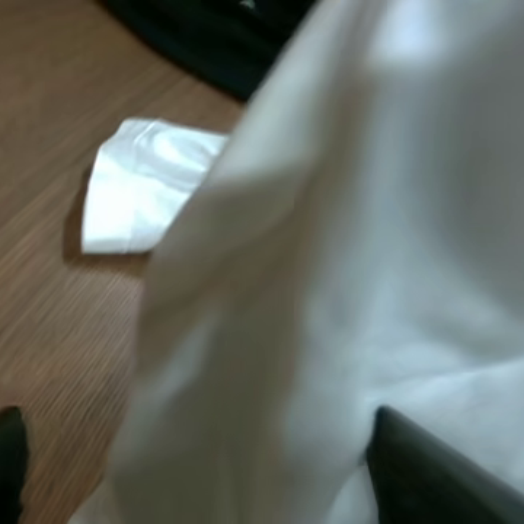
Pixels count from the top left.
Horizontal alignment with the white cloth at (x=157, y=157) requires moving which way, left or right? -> left
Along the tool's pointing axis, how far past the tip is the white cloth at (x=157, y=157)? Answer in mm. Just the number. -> 248
